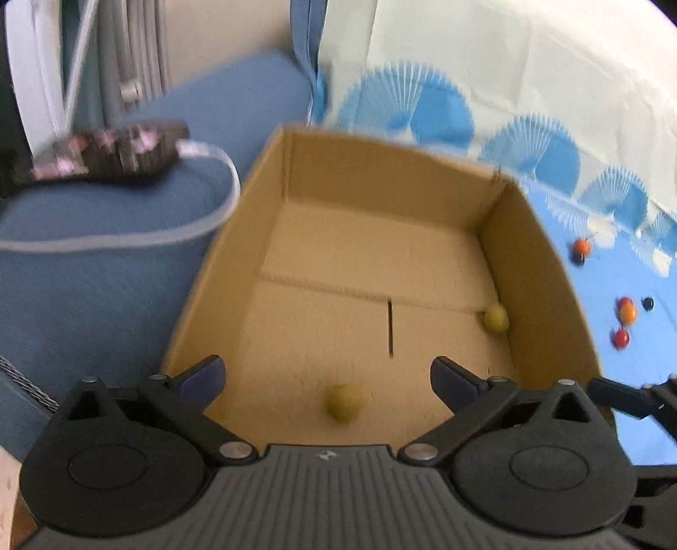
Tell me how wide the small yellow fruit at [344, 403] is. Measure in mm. 29 millimeters
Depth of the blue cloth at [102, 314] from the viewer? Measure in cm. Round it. 14 centimeters
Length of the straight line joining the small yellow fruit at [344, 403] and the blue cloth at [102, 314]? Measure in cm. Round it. 18 centimeters
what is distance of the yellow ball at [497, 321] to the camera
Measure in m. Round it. 0.29 meters
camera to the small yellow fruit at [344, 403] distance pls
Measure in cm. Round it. 22 centimeters
